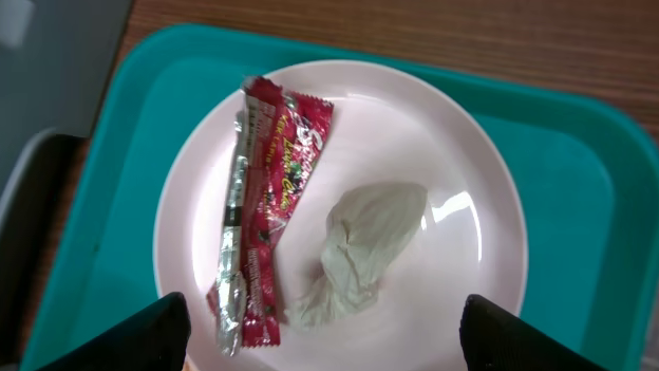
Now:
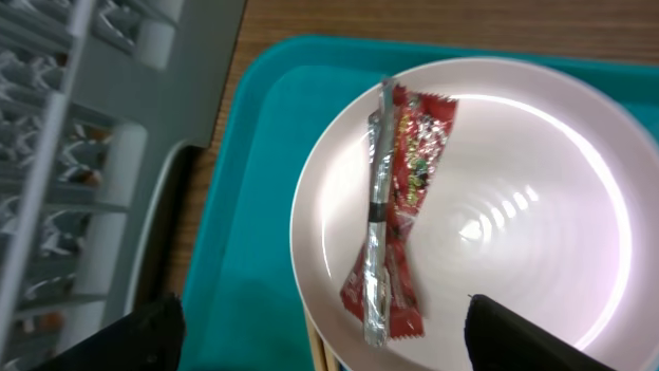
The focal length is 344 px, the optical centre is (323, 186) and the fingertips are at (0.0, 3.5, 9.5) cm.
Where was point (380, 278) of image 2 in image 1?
[234, 284]
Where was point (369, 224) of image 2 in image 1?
[224, 228]
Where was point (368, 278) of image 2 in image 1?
[220, 284]
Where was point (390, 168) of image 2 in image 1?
[251, 171]
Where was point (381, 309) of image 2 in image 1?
[234, 316]
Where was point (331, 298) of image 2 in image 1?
[194, 301]
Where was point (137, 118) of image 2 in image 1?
out of view
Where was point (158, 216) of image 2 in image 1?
[16, 211]
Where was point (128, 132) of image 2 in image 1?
out of view
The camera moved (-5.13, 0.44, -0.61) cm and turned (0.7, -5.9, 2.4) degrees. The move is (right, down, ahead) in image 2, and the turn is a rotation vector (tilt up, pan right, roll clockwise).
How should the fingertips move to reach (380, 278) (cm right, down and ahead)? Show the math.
Same point in image 1: (234, 284)
Lens distortion: small
With the camera's turn undone = (234, 284) rotated by (-0.7, 5.9, -2.4) degrees = (275, 289)
Shift in x = 275 − 380 = -105 px
Pixels from centre = 275 − 323 = -48 px
Depth = (focal length × move right − pixels from centre × move ahead) ÷ shift = (344 × (-5.13) − (-48) × (-0.61)) ÷ (-105) = (-1764.72 − 29.28) ÷ (-105) = -1794 ÷ (-105) = 17.1 cm
Right of the camera = (x − centre x) × depth ÷ focal length = (380 − 323) × 17.1 ÷ 344 = 2.8 cm
Down from the camera = (y − centre y) × depth ÷ focal length = (278 − 186) × 17.1 ÷ 344 = 4.6 cm
Offset = (right, down, depth) − fingertips = (2.8, 4.6, 17.1) − (0.0, 3.5, 9.5) = (2.8, 1.1, 7.6) cm
Between the fingers? no
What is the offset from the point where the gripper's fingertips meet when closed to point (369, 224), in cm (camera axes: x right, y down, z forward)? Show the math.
Same point in image 1: (224, 228)
Lens distortion: small
With the camera's turn undone = (224, 228) rotated by (-0.7, 5.9, -2.4) degrees = (263, 235)
Shift in x = 263 − 369 = -106 px
Pixels from centre = 263 − 323 = -60 px
Depth = (focal length × move right − pixels from centre × move ahead) ÷ shift = (344 × (-5.13) − (-60) × (-0.61)) ÷ (-106) = (-1764.72 − 36.6) ÷ (-106) = -1801.32 ÷ (-106) = 17.0 cm
Right of the camera = (x − centre x) × depth ÷ focal length = (369 − 323) × 17.0 ÷ 344 = 2.3 cm
Down from the camera = (y − centre y) × depth ÷ focal length = (224 − 186) × 17.0 ÷ 344 = 1.9 cm
Offset = (right, down, depth) − fingertips = (2.3, 1.9, 17.0) − (0.0, 3.5, 9.5) = (2.3, -1.6, 7.5) cm
Between the fingers? no
